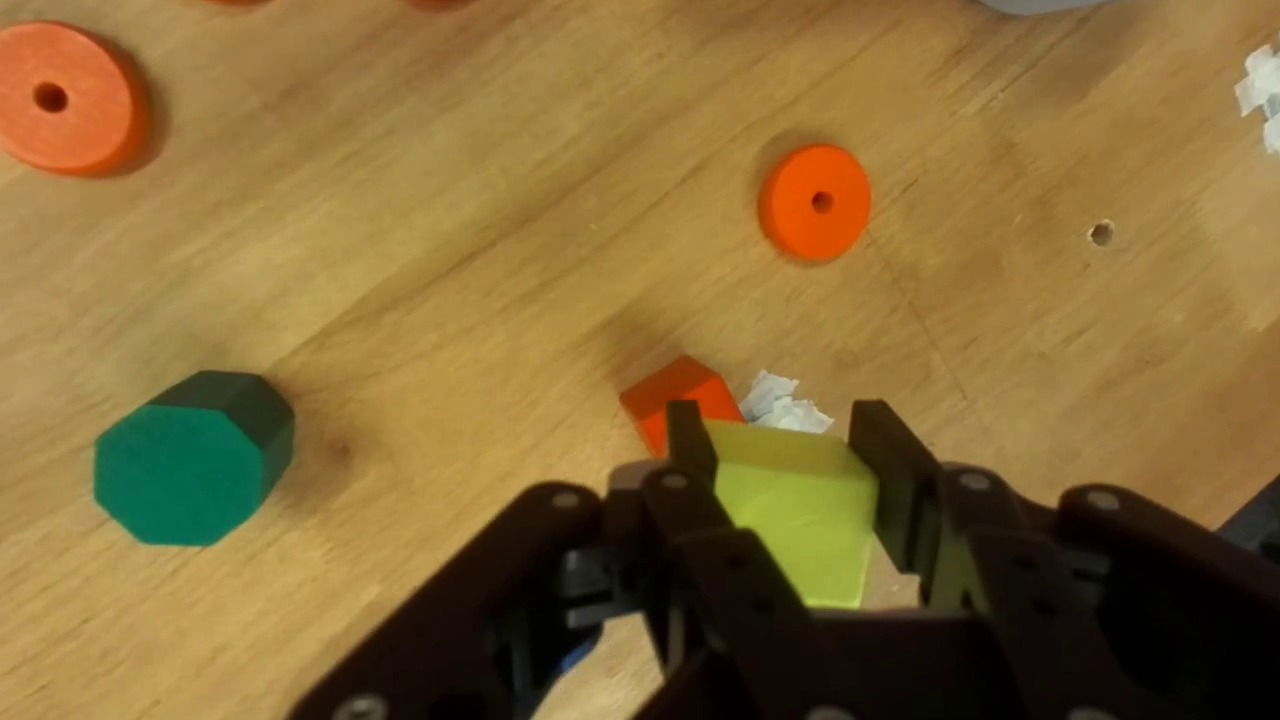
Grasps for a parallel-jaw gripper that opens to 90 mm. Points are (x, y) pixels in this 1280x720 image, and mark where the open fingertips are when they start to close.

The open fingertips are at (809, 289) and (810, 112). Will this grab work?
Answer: Yes

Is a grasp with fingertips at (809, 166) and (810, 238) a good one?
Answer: No

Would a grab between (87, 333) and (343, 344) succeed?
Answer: No

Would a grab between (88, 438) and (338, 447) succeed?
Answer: Yes

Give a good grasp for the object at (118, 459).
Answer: [[123, 368], [301, 507]]

